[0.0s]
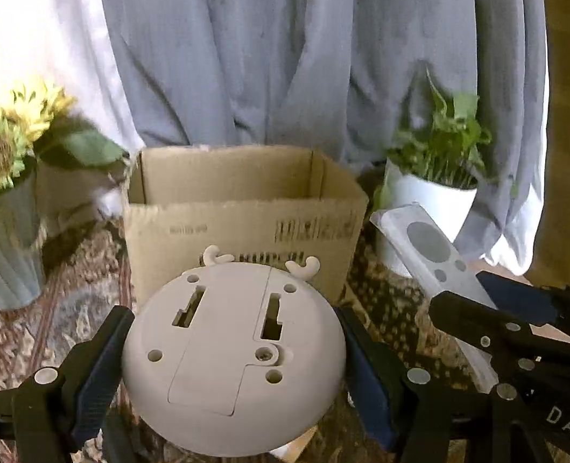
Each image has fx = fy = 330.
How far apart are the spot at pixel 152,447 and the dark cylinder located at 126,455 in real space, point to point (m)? 0.037 m.
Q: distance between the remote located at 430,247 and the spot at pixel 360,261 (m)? 0.316 m.
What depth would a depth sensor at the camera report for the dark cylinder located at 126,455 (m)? 0.184 m.
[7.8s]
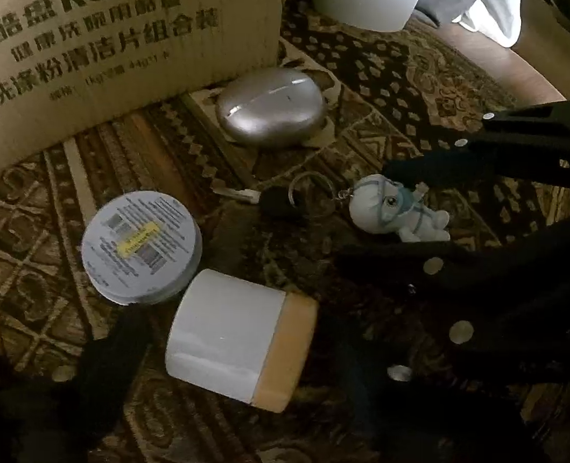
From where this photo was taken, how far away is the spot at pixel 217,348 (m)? 0.088 m.
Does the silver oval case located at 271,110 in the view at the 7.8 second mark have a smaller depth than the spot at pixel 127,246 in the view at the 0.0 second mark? Yes.
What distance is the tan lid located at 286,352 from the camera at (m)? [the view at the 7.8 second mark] 0.088 m.
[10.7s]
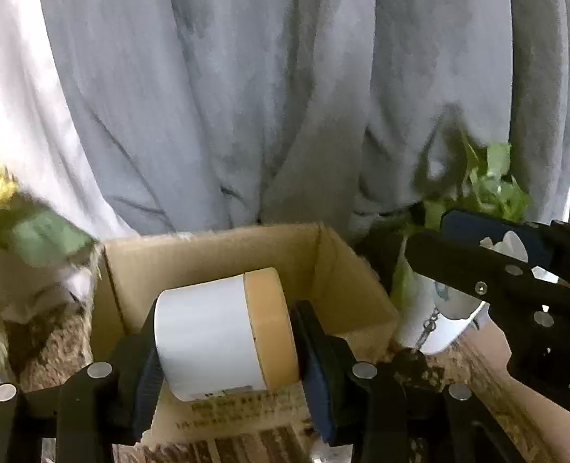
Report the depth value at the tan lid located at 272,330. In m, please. 0.085 m.
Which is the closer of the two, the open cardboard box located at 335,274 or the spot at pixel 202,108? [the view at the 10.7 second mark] The spot at pixel 202,108.
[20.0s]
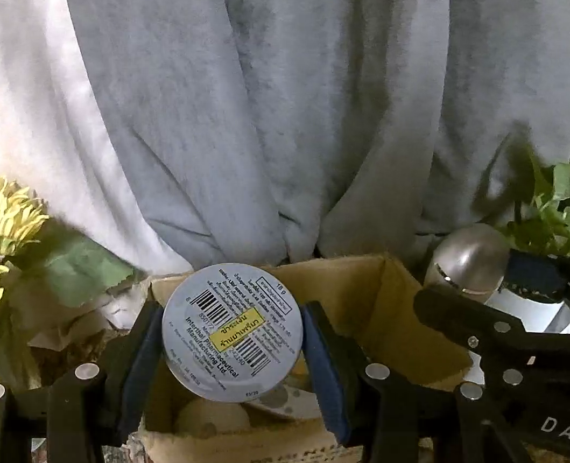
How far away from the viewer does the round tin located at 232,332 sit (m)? 0.104 m.
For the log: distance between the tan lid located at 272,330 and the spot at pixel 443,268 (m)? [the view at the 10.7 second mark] 0.071 m.
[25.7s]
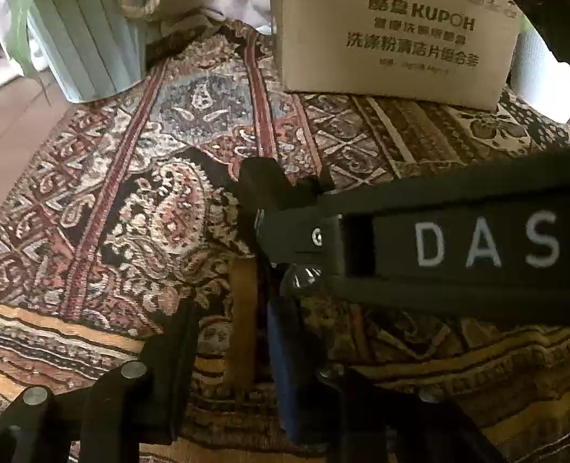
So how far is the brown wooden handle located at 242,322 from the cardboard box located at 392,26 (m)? 0.242 m.
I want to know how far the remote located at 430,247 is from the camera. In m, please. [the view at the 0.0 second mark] 0.170 m.
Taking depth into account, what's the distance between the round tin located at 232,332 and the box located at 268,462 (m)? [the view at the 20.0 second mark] 0.159 m.
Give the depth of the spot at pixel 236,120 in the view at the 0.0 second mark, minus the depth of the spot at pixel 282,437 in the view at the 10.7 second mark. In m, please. 0.153 m.
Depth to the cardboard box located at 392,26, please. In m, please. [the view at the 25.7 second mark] 0.219 m.
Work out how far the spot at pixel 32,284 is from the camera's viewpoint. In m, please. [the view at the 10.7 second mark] 0.331 m.
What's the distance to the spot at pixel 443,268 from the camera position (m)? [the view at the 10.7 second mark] 0.114 m.
